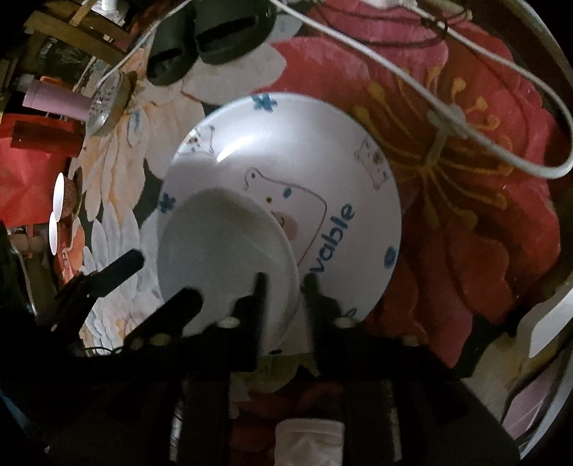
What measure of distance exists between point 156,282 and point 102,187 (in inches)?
8.52

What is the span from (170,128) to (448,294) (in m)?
0.35

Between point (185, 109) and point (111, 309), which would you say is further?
point (111, 309)

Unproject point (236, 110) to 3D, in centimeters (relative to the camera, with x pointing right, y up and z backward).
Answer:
(-3.4, 8.8, -14.5)

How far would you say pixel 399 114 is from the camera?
15.7cm

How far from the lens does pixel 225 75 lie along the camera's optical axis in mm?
210

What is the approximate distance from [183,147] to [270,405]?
0.28m

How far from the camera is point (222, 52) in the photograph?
0.19 m

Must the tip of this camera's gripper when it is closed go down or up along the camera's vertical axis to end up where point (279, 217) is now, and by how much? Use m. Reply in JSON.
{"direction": "up", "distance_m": 0.045}

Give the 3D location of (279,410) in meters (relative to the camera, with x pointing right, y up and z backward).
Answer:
(-0.004, -0.214, -0.195)

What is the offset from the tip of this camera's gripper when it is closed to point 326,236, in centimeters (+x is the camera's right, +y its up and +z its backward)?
(2.9, 3.1, -2.0)

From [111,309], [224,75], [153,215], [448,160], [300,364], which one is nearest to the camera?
[448,160]

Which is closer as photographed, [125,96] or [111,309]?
[125,96]

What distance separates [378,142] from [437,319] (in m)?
0.17

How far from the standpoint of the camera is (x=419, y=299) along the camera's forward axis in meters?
0.16

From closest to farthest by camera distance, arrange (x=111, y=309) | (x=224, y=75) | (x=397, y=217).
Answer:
(x=397, y=217), (x=224, y=75), (x=111, y=309)

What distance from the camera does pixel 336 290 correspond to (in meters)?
0.14

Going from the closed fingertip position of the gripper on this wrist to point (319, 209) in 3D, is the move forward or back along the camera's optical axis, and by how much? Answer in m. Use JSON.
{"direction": "forward", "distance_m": 0.022}

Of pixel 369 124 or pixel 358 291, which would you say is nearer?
pixel 358 291

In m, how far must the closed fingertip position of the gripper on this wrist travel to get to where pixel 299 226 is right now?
0.05

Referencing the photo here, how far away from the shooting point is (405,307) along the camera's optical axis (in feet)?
0.52

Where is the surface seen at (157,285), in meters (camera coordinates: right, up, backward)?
(-0.162, -0.073, -0.245)

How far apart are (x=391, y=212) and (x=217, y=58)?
0.25 meters

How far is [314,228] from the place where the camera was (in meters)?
0.15

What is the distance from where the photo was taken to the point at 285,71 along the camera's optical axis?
0.19 metres

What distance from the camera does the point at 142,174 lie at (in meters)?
0.25

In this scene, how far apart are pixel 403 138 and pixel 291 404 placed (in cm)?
29.2
